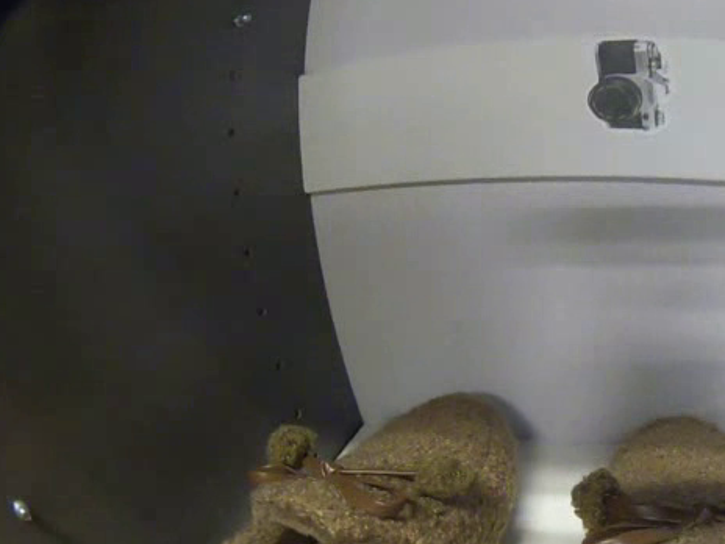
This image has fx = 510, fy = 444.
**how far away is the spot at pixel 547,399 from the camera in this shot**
24.0 centimeters.

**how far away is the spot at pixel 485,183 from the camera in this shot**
22.3 centimeters.

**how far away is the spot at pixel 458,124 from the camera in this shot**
22.3 centimeters.

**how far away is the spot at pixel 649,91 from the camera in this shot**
17.7 centimeters.

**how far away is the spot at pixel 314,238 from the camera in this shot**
27.9 centimeters.

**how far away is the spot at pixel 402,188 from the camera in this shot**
24.3 centimeters.

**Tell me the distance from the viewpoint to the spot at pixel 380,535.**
14.0 centimeters.

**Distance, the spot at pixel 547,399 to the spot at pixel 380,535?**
13.8 centimeters.

